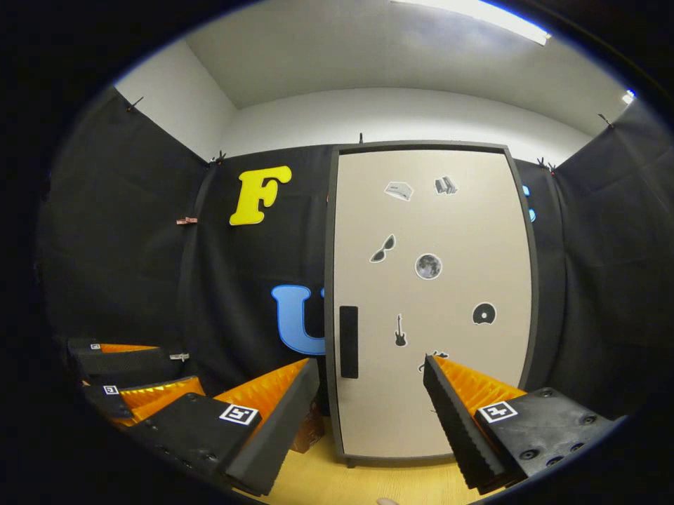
what is the distance from camera to the cabinet door @ x=432, y=301 minus the distance to point x=290, y=415
(a) 14.7 centimetres
(b) 25.1 centimetres
b

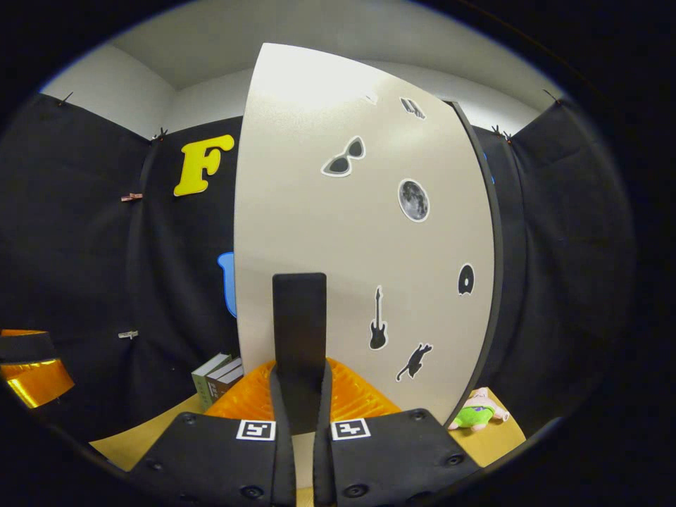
what is the distance from camera to the door @ x=341, y=232 minus the distance to point x=247, y=324
(a) 2.7 centimetres
(b) 11.6 centimetres
(c) 5.6 centimetres
a

